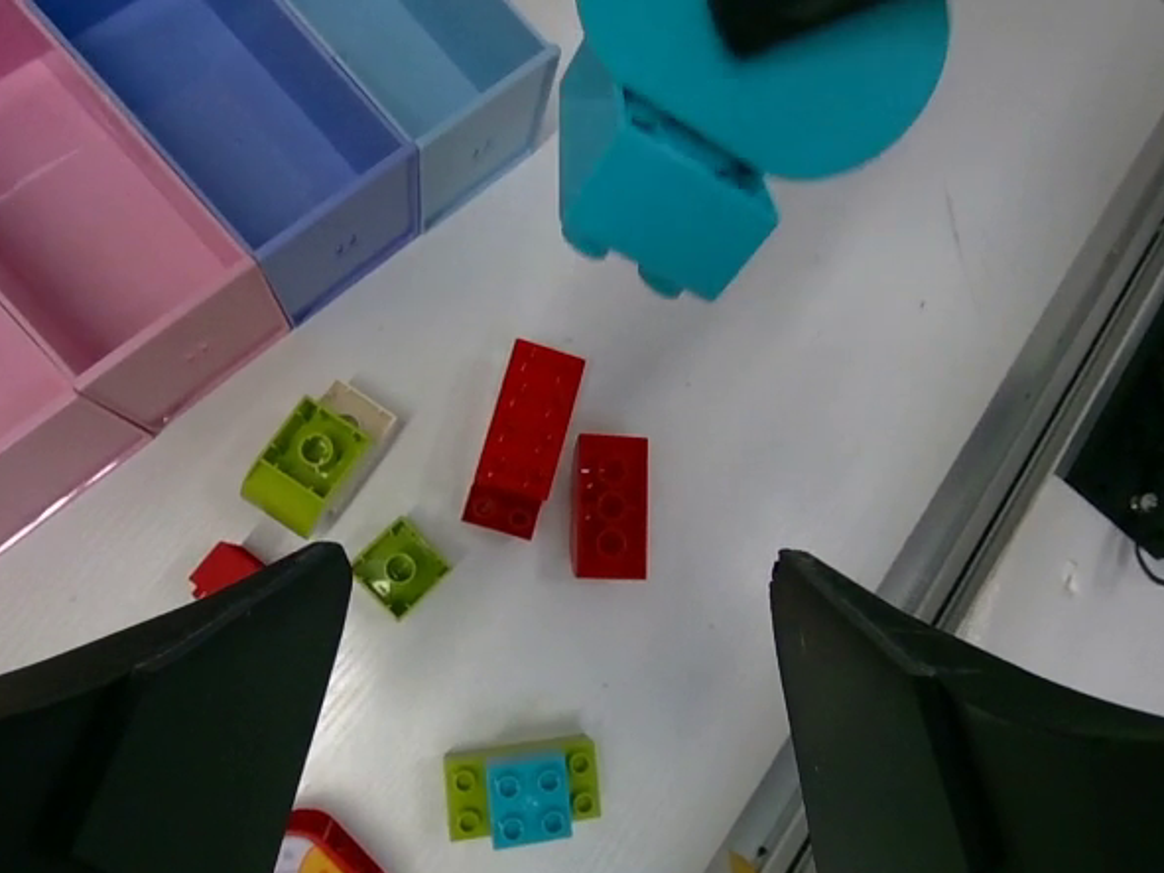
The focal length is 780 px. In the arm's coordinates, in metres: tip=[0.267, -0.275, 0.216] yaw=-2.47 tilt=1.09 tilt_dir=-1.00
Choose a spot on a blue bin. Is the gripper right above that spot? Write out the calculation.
Blue bin: pixel (247, 103)
Where the gripper would land: (483, 606)
Gap right in the image ≈ -0.119 m
Gap up in the image ≈ 0.228 m
Image right, in the arm's axes = (cos(yaw), sin(yaw)) = (cos(-2.47), sin(-2.47)) = (-0.783, -0.622)
Image up, in the arm's axes = (-sin(yaw), cos(yaw)) = (0.622, -0.783)
Move = gap right × image right + gap up × image up = -0.119 × (-0.783, -0.622) + 0.228 × (0.622, -0.783) = (0.235, -0.105) m
Target = tip + move = (0.267, -0.275) + (0.235, -0.105) = (0.502, -0.380) m
Distance to move = √(0.235² + (-0.105)²) = 0.257 m
Lined up (within 0.02 m)? 0.257 ≥ 0.02, so no
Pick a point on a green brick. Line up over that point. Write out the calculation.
Green brick: pixel (398, 566)
Where the gripper would land: (483, 606)
Gap right in the image ≈ -0.037 m
Gap up in the image ≈ 0.016 m
Image right, in the arm's axes = (cos(yaw), sin(yaw)) = (cos(-2.47), sin(-2.47)) = (-0.783, -0.622)
Image up, in the arm's axes = (-sin(yaw), cos(yaw)) = (0.622, -0.783)
Move = gap right × image right + gap up × image up = -0.037 × (-0.783, -0.622) + 0.016 × (0.622, -0.783) = (0.039, 0.010) m
Target = tip + move = (0.267, -0.275) + (0.039, 0.010) = (0.306, -0.265) m
Distance to move = √(0.039² + 0.010²) = 0.040 m
Lined up before moving (within 0.02 m)? 0.040 ≥ 0.02, so no
